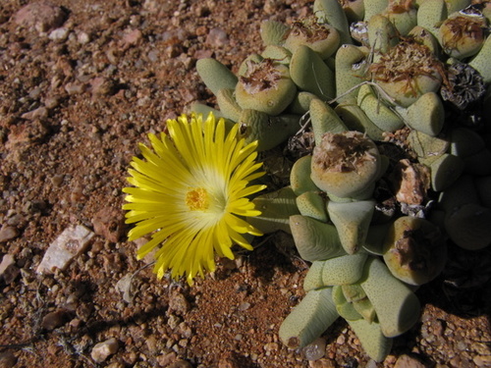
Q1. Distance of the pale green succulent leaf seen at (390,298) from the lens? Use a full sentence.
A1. From the lens, the pale green succulent leaf seen at (390,298) is about 207 mm away.

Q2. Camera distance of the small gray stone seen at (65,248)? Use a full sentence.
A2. Seen from the camera, the small gray stone seen at (65,248) lies at a depth of 269 mm.

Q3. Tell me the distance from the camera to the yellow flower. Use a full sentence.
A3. The range from the camera to the yellow flower is 240 mm.

